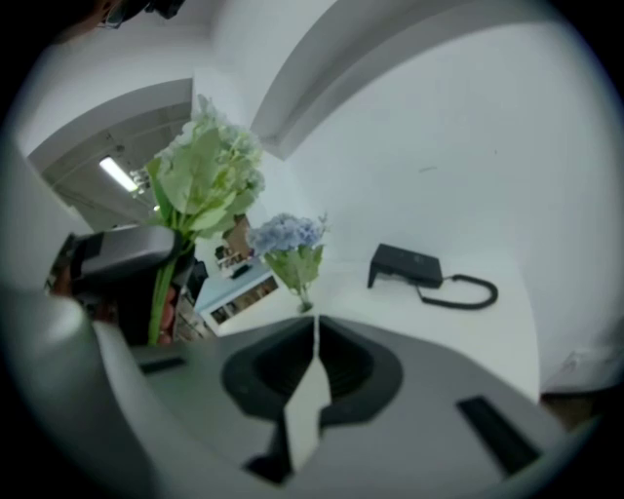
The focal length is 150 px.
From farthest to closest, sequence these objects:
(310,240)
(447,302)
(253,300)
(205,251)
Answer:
(205,251), (253,300), (447,302), (310,240)

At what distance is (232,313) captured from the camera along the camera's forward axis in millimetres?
2062

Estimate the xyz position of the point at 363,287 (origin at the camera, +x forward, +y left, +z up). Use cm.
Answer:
(44.0, -15.4, -13.1)

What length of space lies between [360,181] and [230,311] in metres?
2.487

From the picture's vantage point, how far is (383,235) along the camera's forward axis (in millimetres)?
474

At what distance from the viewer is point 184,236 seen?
0.106m

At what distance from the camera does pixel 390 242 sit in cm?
46.2

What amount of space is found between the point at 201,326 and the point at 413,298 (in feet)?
10.153

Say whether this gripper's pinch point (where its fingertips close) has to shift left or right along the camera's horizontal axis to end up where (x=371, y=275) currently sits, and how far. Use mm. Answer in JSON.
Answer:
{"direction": "right", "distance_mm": 168}

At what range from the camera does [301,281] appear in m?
0.236

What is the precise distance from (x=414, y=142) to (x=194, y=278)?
9.654ft

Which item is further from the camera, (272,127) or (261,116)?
(272,127)

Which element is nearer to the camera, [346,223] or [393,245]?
[393,245]

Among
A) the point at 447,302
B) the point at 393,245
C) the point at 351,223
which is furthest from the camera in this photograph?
the point at 351,223

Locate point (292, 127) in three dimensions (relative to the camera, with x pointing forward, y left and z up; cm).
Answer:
(55.1, 9.8, 52.8)

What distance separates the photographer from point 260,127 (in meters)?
0.532

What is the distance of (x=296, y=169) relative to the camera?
65.7 cm

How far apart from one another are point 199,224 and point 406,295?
1.399 feet

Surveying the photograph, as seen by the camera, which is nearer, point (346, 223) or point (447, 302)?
point (447, 302)

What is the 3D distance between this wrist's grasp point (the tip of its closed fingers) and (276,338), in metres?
0.038

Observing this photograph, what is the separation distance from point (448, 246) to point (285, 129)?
0.796 meters

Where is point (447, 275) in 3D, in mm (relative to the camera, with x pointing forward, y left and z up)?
(311, -356, -81)

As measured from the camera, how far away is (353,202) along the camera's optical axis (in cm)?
51.0

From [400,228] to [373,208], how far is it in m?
0.108

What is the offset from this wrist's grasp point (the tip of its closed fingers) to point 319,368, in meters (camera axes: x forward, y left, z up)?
(0.129, -0.017, -0.186)

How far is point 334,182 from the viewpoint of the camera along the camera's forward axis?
531mm

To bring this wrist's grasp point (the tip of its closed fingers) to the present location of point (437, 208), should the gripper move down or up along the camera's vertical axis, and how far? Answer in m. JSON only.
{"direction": "up", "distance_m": 0.150}
